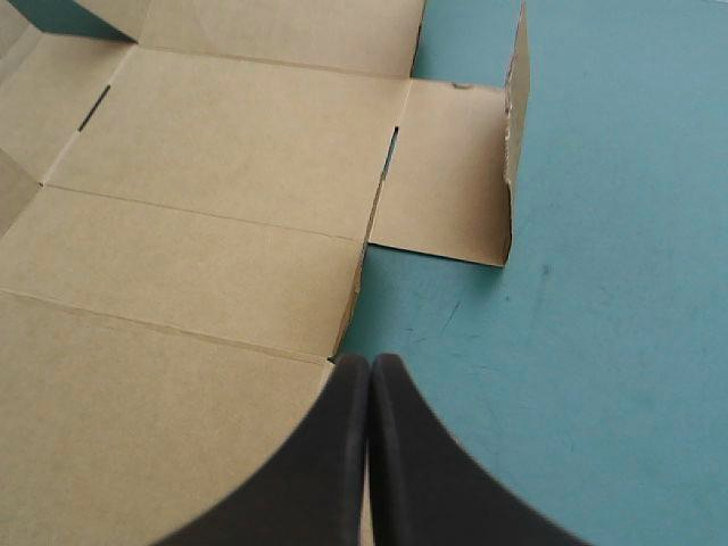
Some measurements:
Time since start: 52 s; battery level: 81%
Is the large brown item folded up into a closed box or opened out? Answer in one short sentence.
It is opened out, with some of its flaps standing up.
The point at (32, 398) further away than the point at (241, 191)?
Nope.
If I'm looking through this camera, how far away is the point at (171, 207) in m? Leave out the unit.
0.447
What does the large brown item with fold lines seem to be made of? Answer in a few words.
Brown cardboard.
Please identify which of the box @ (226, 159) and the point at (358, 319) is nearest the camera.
point at (358, 319)
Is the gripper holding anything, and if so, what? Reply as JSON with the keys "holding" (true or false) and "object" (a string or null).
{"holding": false, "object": null}
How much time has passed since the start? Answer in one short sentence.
52 seconds have passed since the start.
